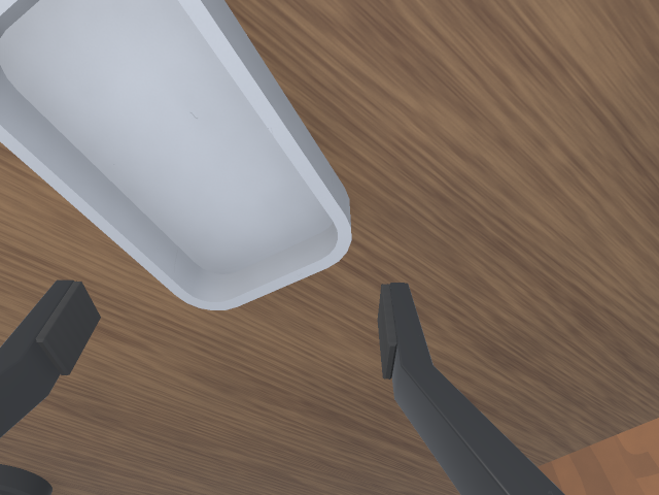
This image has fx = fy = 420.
I need the actual distance from the tray seen at (171, 142) to the spot at (189, 197), not the on-screen one. (Unit: inches)

1.2 inches

What's the camera depth reading for the tray seen at (171, 142), in inches?

7.7 inches

Figure out whether the spot at (228, 236) or the spot at (163, 480) is nearer the camera.

the spot at (228, 236)

